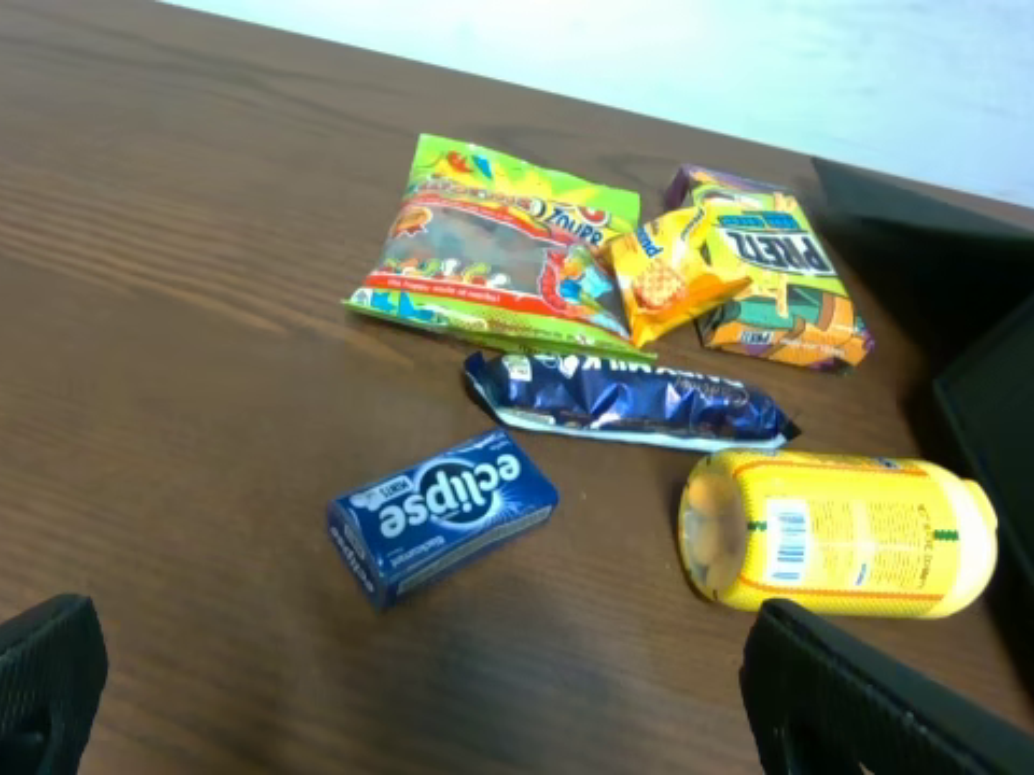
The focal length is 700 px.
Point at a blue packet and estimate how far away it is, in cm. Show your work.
Position in the image: (444, 509)
Opposite edges: (346, 561), (529, 461)
Size in the image = sqrt((529 - 346)**2 + (561 - 461)**2) = 209 px
True size ~ 7.8 cm
Distance from the camera = focal length * true size / size in the image = 700 * 7.8 / 209 = 26.1 cm
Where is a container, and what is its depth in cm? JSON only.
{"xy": [847, 534], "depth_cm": 22.8}
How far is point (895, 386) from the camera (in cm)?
36.9
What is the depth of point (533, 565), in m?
0.263
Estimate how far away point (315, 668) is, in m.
0.225
